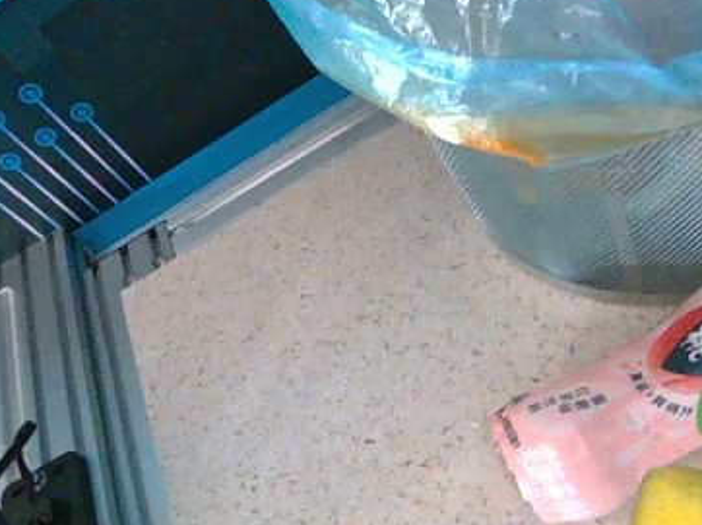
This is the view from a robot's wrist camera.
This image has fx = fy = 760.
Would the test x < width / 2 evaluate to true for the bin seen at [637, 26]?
No
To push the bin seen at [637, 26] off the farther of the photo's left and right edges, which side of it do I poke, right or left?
Right
